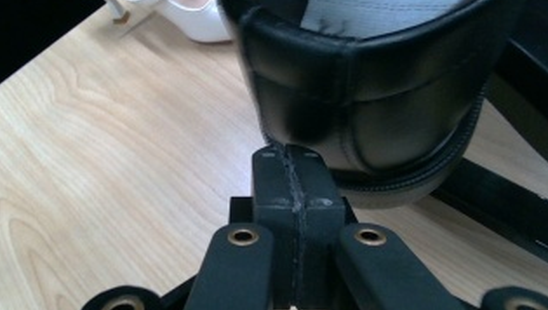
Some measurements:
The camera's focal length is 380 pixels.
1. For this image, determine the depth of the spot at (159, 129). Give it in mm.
317 mm
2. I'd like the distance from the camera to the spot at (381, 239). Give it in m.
0.075 m
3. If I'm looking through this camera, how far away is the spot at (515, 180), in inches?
9.5 in
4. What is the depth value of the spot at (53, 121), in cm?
34.8 cm
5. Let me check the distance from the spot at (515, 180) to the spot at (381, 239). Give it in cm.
21.0 cm
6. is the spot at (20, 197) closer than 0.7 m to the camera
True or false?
True
